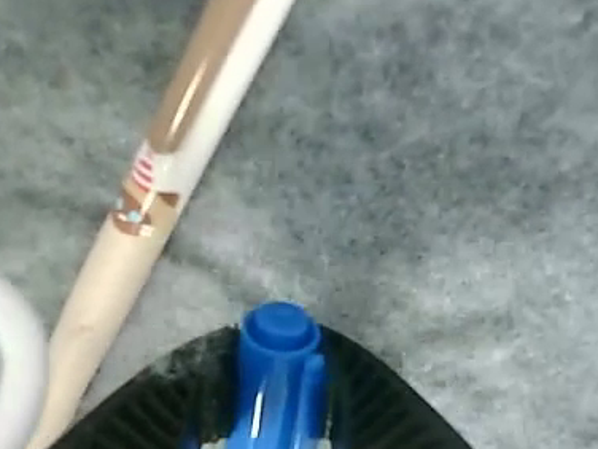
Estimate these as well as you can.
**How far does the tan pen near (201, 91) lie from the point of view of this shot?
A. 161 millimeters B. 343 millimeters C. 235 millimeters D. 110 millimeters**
D.

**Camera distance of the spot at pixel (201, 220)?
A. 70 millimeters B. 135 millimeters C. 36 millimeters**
B.

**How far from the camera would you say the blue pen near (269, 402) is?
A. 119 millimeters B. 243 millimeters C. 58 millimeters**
A.

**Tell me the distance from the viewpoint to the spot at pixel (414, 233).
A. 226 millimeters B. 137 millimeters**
B.

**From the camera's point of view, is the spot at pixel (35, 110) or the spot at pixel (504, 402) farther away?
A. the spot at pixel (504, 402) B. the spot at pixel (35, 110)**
A.

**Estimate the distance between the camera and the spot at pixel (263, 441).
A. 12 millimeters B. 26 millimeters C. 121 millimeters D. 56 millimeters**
C.

